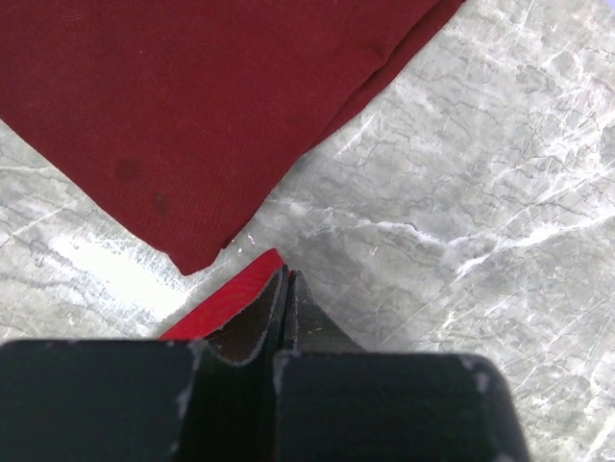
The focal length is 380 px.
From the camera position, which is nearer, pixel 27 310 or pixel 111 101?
pixel 111 101

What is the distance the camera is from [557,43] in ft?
0.647

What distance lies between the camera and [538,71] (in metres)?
0.198

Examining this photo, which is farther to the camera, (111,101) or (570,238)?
(570,238)

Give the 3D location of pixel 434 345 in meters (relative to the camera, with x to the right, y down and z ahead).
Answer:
(0.073, 0.063, 0.212)

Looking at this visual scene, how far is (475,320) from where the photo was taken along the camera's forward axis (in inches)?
8.38

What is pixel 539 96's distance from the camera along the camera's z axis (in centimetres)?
20.0

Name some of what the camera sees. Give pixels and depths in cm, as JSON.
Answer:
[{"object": "red cloth", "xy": [232, 299], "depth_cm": 19.0}]

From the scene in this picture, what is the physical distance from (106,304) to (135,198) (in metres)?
0.073

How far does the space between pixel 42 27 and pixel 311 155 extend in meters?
0.121

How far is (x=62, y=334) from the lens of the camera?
19.1 cm

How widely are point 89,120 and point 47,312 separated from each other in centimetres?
10.5

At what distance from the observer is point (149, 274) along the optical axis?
19.2cm

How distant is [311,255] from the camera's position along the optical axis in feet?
0.652

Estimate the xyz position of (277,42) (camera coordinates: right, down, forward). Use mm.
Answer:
(-12, -82, 160)

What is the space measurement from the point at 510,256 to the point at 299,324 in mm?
168

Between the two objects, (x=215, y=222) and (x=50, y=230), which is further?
(x=50, y=230)

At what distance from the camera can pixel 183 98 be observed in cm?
15.1
